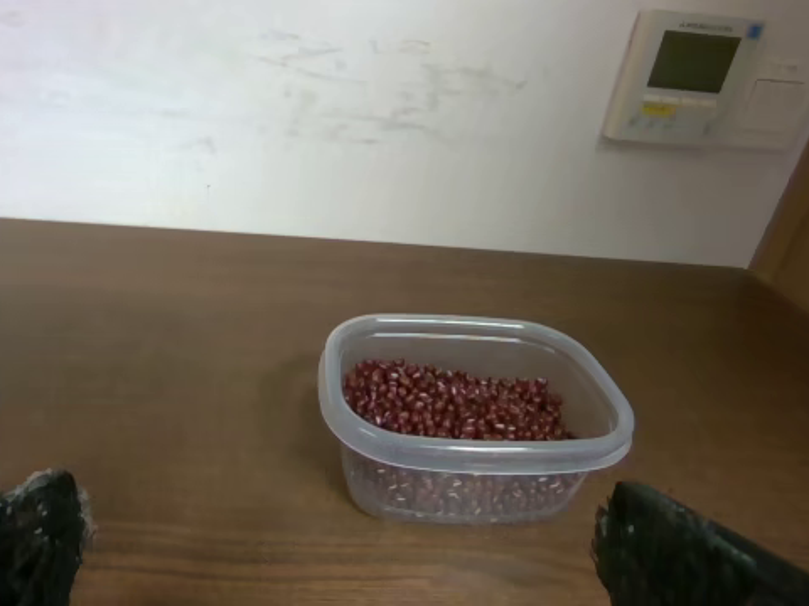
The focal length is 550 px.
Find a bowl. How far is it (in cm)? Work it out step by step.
Position in the image: (440, 480)
Endpoints: (324, 419), (632, 419)
Span in the image = 632 - 324 = 308 px
Actual span ≈ 15.5 cm
Depth = focal length × actual span / span in the image = 550 × 15.5 / 308 = 27.7 cm
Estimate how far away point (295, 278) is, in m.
0.54
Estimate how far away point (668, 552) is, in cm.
7.7
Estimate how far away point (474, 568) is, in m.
0.28
